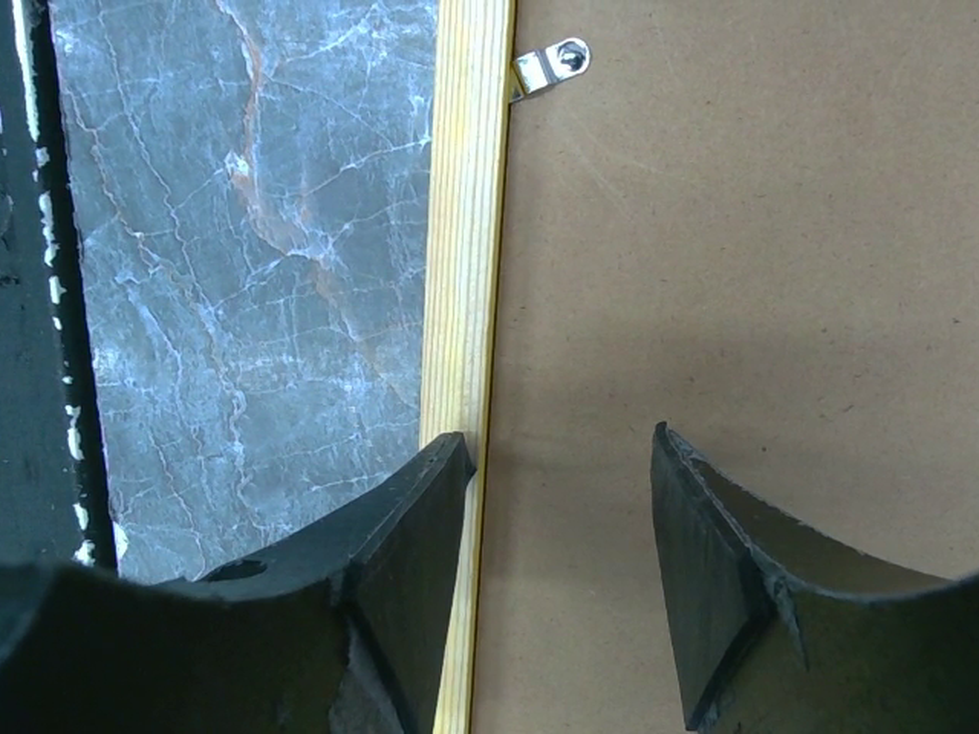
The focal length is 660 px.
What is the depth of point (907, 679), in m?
0.04
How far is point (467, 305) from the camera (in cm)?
15.1
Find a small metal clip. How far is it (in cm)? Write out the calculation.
Location: (551, 64)
Edges: (512, 81), (587, 49)
Apparent size = √((587 − 512)² + (81 − 49)²) = 82 px
True size ≈ 1.8 cm
Distance = focal length × true size ÷ apparent size = 660 × 1.8 ÷ 82 = 14.5 cm
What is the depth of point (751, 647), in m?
0.07
